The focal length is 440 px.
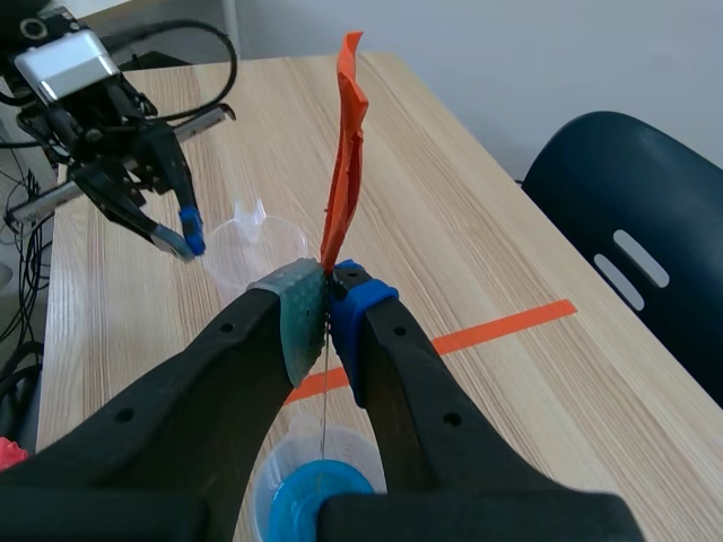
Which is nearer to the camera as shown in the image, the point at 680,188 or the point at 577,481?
the point at 577,481

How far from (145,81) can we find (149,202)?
0.316 m

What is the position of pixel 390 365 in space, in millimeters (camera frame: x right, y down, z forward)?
(4, 17, 80)

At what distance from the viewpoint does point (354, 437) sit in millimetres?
384

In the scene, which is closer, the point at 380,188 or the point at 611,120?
the point at 380,188

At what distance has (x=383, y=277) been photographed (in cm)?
50.1

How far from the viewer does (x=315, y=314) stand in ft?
0.392

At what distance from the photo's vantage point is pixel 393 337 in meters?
0.088

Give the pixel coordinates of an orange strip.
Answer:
[345,148]

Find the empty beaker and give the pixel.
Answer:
[254,250]

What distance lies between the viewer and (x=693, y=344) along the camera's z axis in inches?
22.82

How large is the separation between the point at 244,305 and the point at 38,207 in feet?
0.885

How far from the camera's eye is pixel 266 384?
0.096 m

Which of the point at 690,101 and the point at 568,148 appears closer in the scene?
the point at 568,148

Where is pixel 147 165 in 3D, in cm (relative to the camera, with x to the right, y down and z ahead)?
(-15.4, -7.2, 30.5)

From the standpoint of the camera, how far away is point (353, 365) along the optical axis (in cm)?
10.6

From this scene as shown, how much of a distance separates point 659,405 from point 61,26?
576 mm

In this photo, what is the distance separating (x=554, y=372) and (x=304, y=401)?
24.6 cm

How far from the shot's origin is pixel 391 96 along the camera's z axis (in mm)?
762

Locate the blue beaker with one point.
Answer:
(311,501)

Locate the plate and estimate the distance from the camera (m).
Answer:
(296, 452), 0.372 m
